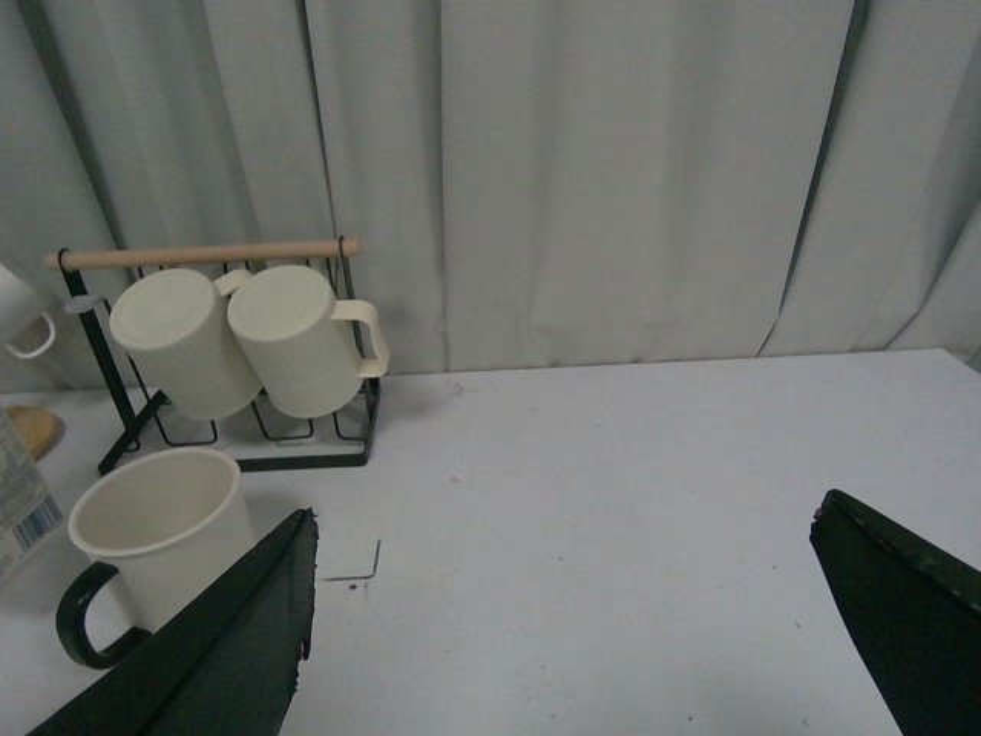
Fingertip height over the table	26.0 centimetres.
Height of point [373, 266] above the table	13.1 centimetres.
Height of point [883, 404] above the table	0.0 centimetres.
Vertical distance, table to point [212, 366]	11.5 centimetres.
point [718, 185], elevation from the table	19.3 centimetres.
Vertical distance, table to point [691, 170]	20.7 centimetres.
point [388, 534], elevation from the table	0.0 centimetres.
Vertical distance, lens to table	33.2 centimetres.
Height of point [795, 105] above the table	25.8 centimetres.
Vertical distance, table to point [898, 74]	27.8 centimetres.
